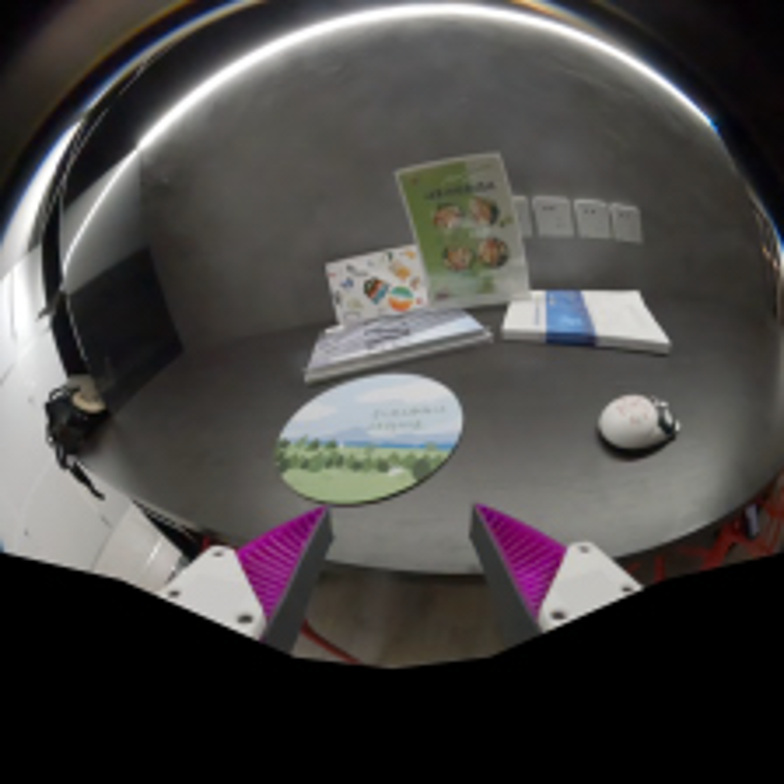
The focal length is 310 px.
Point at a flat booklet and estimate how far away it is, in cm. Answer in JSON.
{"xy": [393, 344], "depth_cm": 50.7}
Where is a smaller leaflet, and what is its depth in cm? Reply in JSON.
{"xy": [379, 285], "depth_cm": 65.6}
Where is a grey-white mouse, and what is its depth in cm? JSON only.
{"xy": [635, 421], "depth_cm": 20.7}
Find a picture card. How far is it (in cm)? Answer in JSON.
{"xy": [456, 211], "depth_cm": 50.7}
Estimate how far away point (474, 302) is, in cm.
59.9
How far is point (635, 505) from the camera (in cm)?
17.1
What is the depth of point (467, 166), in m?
0.449
